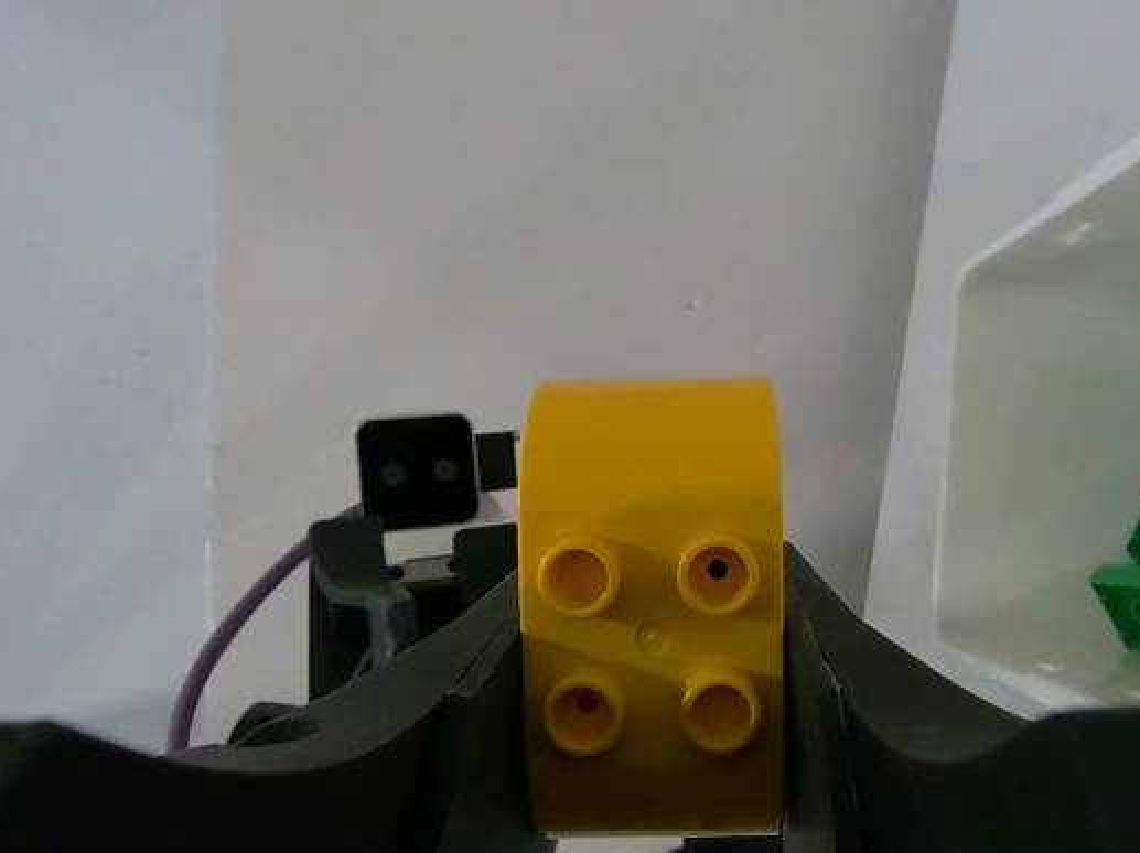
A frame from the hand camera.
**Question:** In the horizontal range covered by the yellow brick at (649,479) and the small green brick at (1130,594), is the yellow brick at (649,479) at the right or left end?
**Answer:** left

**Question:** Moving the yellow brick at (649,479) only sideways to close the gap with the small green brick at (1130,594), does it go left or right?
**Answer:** right

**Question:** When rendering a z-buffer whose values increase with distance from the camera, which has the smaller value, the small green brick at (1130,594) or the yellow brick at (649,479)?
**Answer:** the yellow brick

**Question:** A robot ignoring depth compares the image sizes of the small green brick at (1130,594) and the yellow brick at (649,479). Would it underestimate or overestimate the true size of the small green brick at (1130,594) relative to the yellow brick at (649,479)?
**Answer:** underestimate

